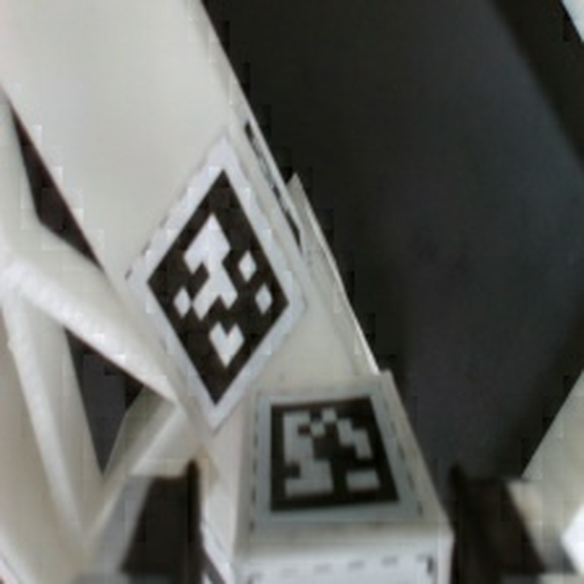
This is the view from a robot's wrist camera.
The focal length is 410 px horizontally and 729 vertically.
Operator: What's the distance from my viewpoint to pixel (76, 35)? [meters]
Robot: 0.072m
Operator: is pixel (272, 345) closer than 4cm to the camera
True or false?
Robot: false
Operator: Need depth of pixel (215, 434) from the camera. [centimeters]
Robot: 8.8cm
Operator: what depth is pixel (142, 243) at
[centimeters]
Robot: 8.0cm
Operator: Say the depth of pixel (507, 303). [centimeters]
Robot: 19.8cm
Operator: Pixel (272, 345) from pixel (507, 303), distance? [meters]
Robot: 0.155m
